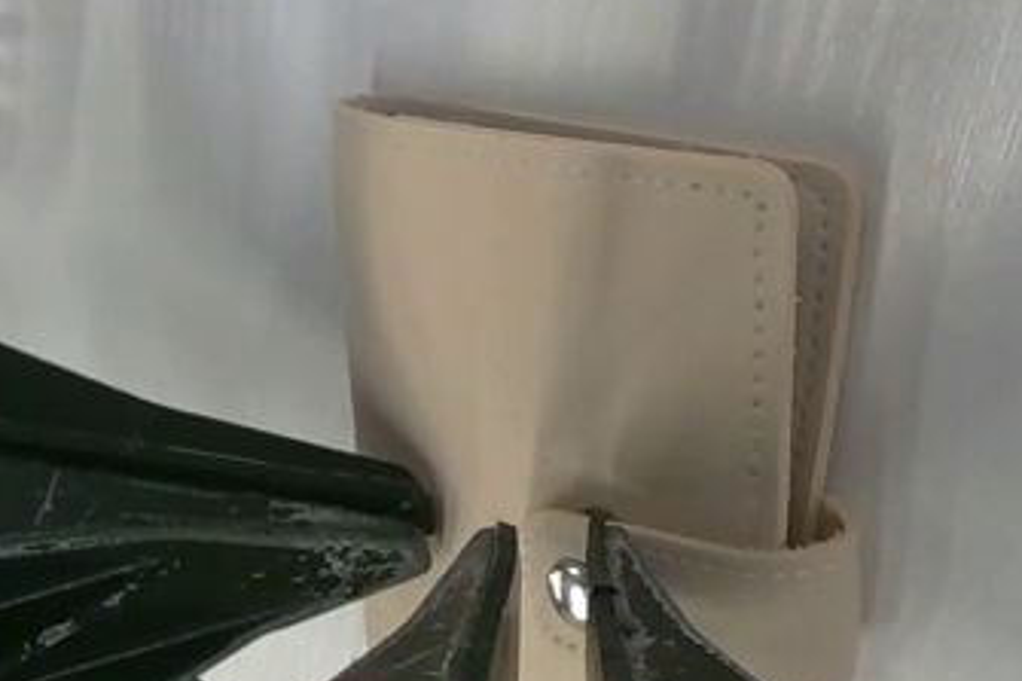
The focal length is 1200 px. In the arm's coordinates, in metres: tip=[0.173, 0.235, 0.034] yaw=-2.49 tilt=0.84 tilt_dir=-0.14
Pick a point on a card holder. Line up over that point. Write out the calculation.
Card holder: pixel (584, 334)
Where the gripper would land: (607, 521)
Error right in the image ≈ -0.002 m
Error up in the image ≈ 0.025 m
Image right, in the arm's axes = (cos(yaw), sin(yaw)) = (cos(-2.49), sin(-2.49)) = (-0.795, -0.606)
Image up, in the arm's axes = (-sin(yaw), cos(yaw)) = (0.606, -0.795)
Move = error right × image right + error up × image up = -0.002 × (-0.795, -0.606) + 0.025 × (0.606, -0.795) = (0.017, -0.019) m
Target = tip + move = (0.173, 0.235) + (0.017, -0.019) = (0.190, 0.216) m
Length of the move = √(0.017² + (-0.019)²) = 0.025 m
Lined up before the move (within 0.02 m)? 0.025 ≥ 0.02, so no
